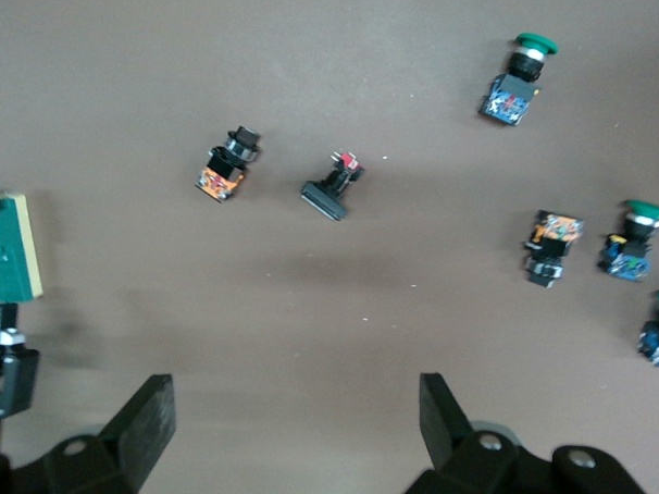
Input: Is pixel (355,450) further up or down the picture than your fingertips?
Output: down
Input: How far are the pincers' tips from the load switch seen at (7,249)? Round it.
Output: roughly 45 centimetres
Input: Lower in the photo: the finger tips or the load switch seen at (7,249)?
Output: the finger tips
